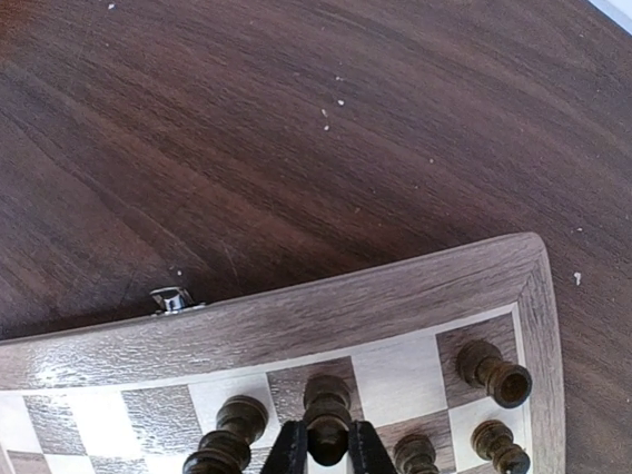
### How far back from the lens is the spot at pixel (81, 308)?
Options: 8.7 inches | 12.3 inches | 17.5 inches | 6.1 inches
6.1 inches

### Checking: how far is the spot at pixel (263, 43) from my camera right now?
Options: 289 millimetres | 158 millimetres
158 millimetres

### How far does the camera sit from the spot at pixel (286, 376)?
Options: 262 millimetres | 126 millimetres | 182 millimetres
126 millimetres

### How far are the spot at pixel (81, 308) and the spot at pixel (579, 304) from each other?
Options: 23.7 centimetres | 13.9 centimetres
23.7 centimetres

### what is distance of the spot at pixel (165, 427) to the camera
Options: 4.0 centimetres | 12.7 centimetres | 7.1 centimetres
12.7 centimetres

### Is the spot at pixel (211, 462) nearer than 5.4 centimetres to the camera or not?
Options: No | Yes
No

